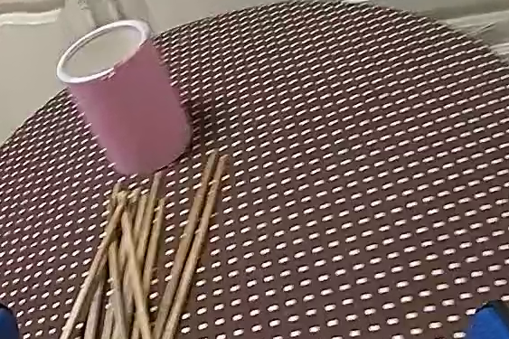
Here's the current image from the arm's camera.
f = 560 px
Operator: Which image direction, right or left, takes a centred tool away from the upright pink cylinder holder at pixel (129, 105)?
A: left
B: right
Robot: B
Operator: Compared with the spot now at the image centre, does the brown dotted cloth at pixel (381, 249) slip out of the picture earlier or later when the camera turns left?
A: later
B: earlier
Robot: B
